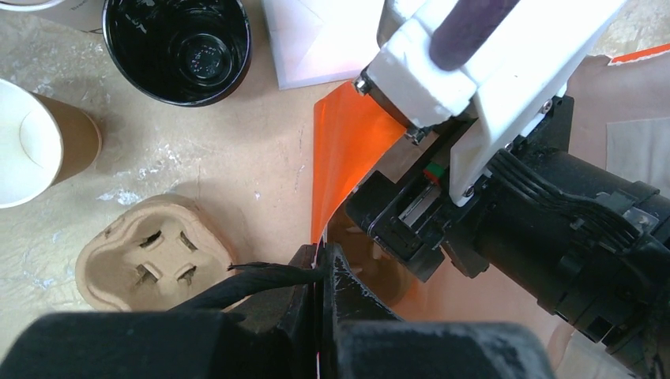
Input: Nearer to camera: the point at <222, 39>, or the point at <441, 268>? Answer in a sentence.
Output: The point at <222, 39> is nearer.
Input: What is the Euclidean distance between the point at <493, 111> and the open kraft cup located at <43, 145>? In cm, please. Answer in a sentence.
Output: That's roughly 37.7 cm.
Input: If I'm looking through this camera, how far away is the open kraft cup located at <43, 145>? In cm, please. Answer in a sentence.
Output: It's about 30.1 cm away.
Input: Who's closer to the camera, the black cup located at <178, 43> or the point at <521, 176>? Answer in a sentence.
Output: It's the point at <521, 176>.
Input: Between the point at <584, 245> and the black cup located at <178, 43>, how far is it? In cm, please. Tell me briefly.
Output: Around 31.6 cm.
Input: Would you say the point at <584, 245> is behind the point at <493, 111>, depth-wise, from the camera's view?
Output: yes
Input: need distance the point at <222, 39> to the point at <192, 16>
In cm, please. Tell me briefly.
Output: roughly 3.0 cm
